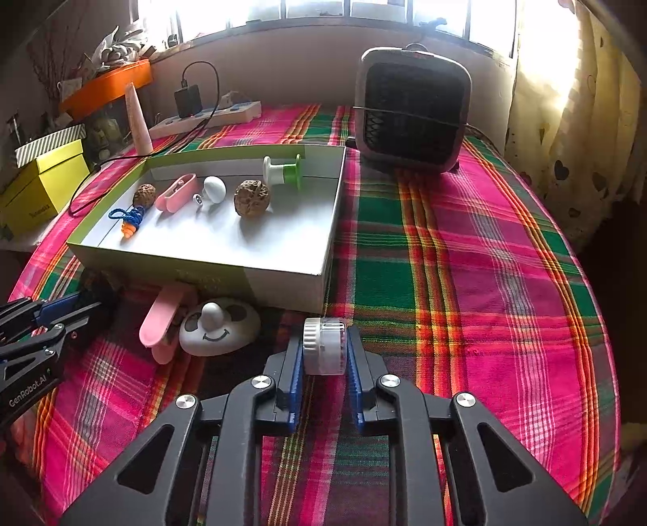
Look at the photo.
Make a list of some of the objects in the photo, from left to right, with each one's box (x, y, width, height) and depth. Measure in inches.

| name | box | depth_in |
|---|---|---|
| white cardboard box | [68, 144, 277, 169] | 6.5 |
| brown walnut | [133, 184, 23, 26] | 7.6 |
| pink clip | [139, 282, 59, 83] | 4.1 |
| white power strip | [149, 101, 113, 38] | 14.1 |
| pink clip | [155, 174, 44, 39] | 7.9 |
| white smiling face clip | [179, 298, 81, 58] | 4.3 |
| white mushroom-shaped object | [204, 176, 22, 28] | 7.5 |
| brown walnut | [234, 180, 36, 37] | 6.9 |
| green and white spool | [263, 154, 39, 35] | 7.6 |
| black portable heater | [355, 44, 117, 129] | 7.2 |

